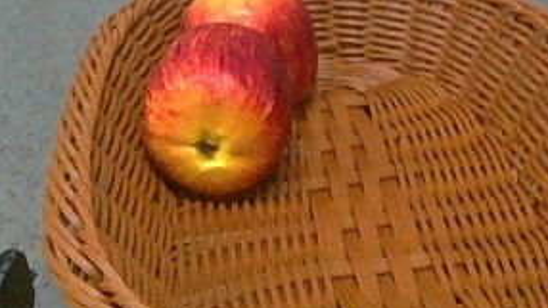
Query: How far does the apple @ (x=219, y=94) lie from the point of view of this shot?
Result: 31.0 cm
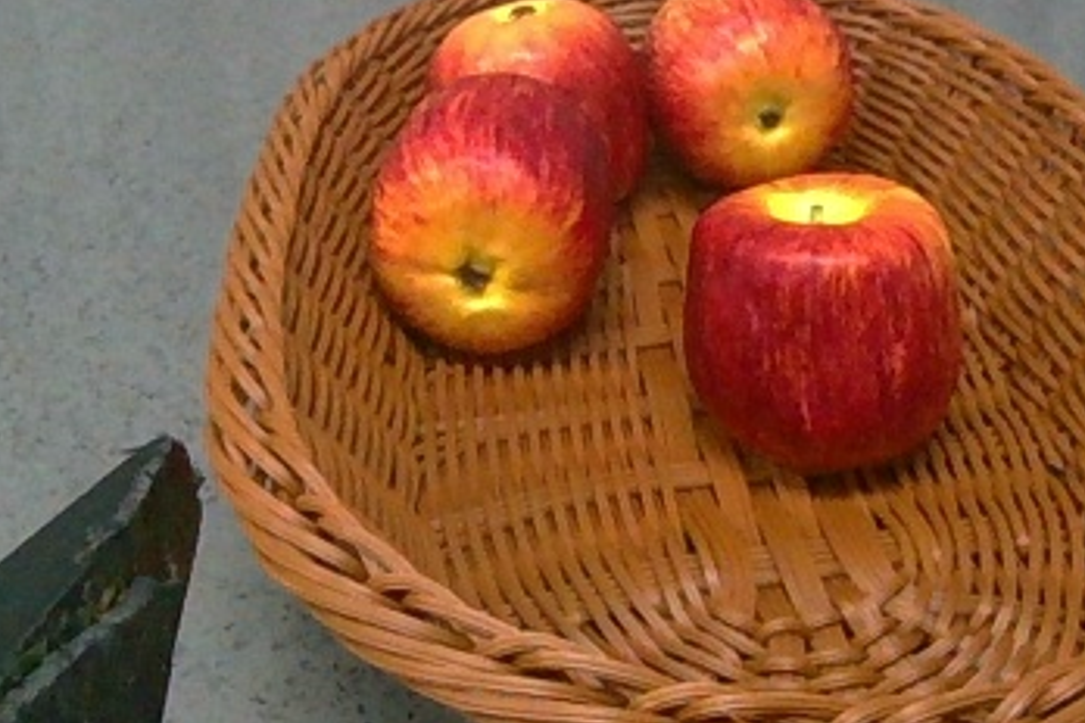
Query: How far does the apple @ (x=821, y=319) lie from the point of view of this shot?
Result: 26.9 cm
